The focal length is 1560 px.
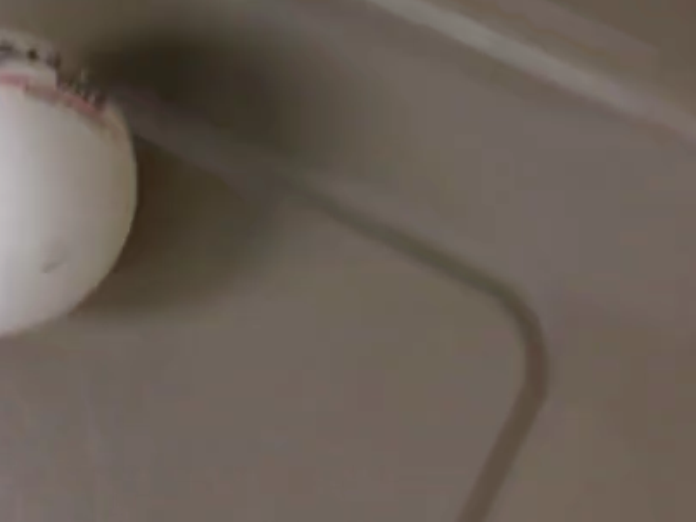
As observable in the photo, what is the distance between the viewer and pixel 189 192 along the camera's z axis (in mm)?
219

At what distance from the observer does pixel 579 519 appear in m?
0.20

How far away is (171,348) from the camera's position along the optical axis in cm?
21.6

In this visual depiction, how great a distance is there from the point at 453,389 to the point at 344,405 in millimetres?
15

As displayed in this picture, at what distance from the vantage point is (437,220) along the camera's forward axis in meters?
0.21

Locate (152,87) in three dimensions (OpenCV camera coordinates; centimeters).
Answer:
(-2.8, -2.5, 22.2)

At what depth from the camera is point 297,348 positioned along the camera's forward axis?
8.40 inches

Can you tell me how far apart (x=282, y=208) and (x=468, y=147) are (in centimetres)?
2.7

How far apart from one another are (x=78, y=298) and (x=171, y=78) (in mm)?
35

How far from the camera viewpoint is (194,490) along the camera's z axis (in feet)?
0.70

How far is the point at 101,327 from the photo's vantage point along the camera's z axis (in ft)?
0.72

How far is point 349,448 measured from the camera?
0.689ft

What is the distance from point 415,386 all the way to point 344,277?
0.058 ft

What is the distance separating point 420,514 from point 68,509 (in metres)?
0.05

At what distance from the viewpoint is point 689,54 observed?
0.21 m

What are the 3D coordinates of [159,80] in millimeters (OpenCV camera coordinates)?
(-27, -26, 222)

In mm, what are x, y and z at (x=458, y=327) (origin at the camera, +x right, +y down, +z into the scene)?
(15, 9, 210)
